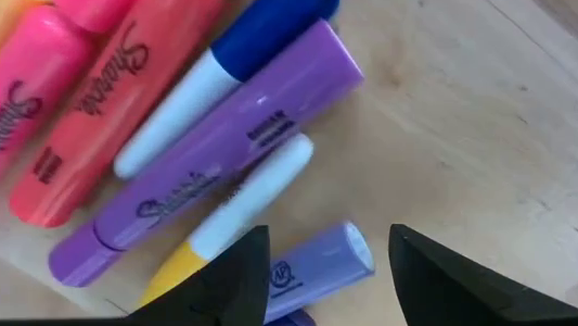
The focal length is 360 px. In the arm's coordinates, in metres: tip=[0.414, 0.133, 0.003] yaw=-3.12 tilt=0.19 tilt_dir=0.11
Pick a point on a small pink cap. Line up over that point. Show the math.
Small pink cap: at (95, 8)
Going straight down, the gripper lands at: (338, 244)
Error right in the picture ≈ -0.062 m
Error up in the picture ≈ 0.066 m
Picture right, in the arm's axes = (cos(yaw), sin(yaw)) = (cos(-3.12), sin(-3.12)) = (-1.000, -0.022)
Picture up, in the arm's axes = (-sin(yaw), cos(yaw)) = (0.022, -1.000)
Move = error right * picture right + error up * picture up = -0.062 * (-1.000, -0.022) + 0.066 * (0.022, -1.000) = (0.063, -0.065) m
Target = tip + move = (0.414, 0.133) + (0.063, -0.065) = (0.477, 0.068) m
Length of the move = sqrt(0.063^2 + (-0.065)^2) = 0.091 m
Lined up already (within 0.02 m)? 0.091 >= 0.02, so no
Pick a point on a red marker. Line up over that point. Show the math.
Red marker: at (166, 26)
Going straight down, the gripper lands at: (338, 244)
Error right in the picture ≈ -0.044 m
Error up in the picture ≈ 0.062 m
Picture right, in the arm's axes = (cos(yaw), sin(yaw)) = (cos(-3.12), sin(-3.12)) = (-1.000, -0.022)
Picture up, in the arm's axes = (-sin(yaw), cos(yaw)) = (0.022, -1.000)
Move = error right * picture right + error up * picture up = -0.044 * (-1.000, -0.022) + 0.062 * (0.022, -1.000) = (0.045, -0.061) m
Target = tip + move = (0.414, 0.133) + (0.045, -0.061) = (0.459, 0.072) m
Length of the move = sqrt(0.045^2 + (-0.061)^2) = 0.076 m
Lined up already (within 0.02 m)? 0.076 >= 0.02, so no
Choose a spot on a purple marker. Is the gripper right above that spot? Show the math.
Purple marker: at (312, 73)
Going straight down, the gripper lands at: (338, 244)
Error right in the picture ≈ -0.007 m
Error up in the picture ≈ 0.051 m
Picture right, in the arm's axes = (cos(yaw), sin(yaw)) = (cos(-3.12), sin(-3.12)) = (-1.000, -0.022)
Picture up, in the arm's axes = (-sin(yaw), cos(yaw)) = (0.022, -1.000)
Move = error right * picture right + error up * picture up = -0.007 * (-1.000, -0.022) + 0.051 * (0.022, -1.000) = (0.008, -0.051) m
Target = tip + move = (0.414, 0.133) + (0.008, -0.051) = (0.422, 0.082) m
Length of the move = sqrt(0.008^2 + (-0.051)^2) = 0.052 m
Lined up (within 0.02 m)? 0.052 >= 0.02, so no
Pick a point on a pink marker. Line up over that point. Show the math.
Pink marker: at (46, 55)
Going straight down, the gripper lands at: (338, 244)
Error right in the picture ≈ -0.079 m
Error up in the picture ≈ 0.056 m
Picture right, in the arm's axes = (cos(yaw), sin(yaw)) = (cos(-3.12), sin(-3.12)) = (-1.000, -0.022)
Picture up, in the arm's axes = (-sin(yaw), cos(yaw)) = (0.022, -1.000)
Move = error right * picture right + error up * picture up = -0.079 * (-1.000, -0.022) + 0.056 * (0.022, -1.000) = (0.080, -0.054) m
Target = tip + move = (0.414, 0.133) + (0.080, -0.054) = (0.494, 0.079) m
Length of the move = sqrt(0.080^2 + (-0.054)^2) = 0.097 m
Lined up already (within 0.02 m)? 0.097 >= 0.02, so no
